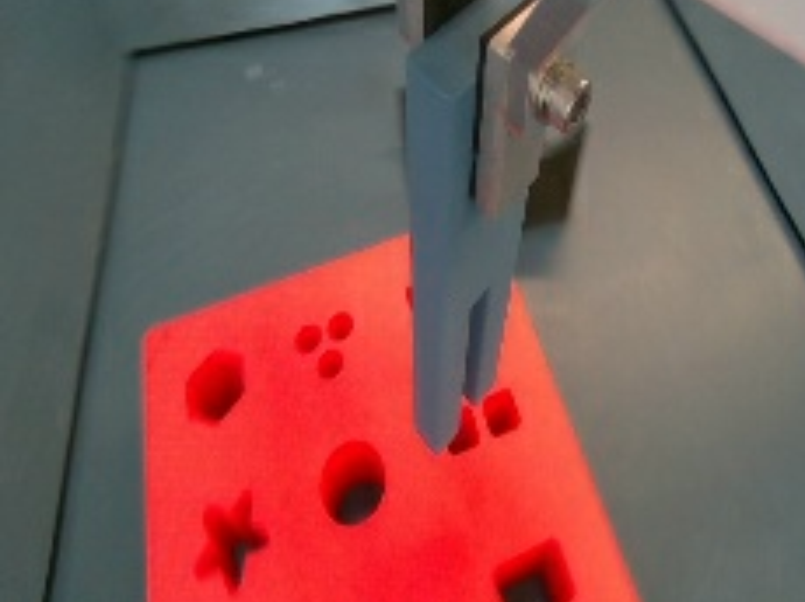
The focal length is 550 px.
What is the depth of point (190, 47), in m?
0.536
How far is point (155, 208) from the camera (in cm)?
44.6
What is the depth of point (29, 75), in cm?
40.7
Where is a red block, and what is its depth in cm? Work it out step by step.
Location: (278, 414)
Edge pixels: (150, 478), (587, 471)
Apparent size = sqrt((587 - 150)^2 + (478 - 471)^2) = 437 px
Real size ≈ 23.8 cm
Distance = focal length * real size / apparent size = 550 * 23.8 / 437 = 30.0 cm
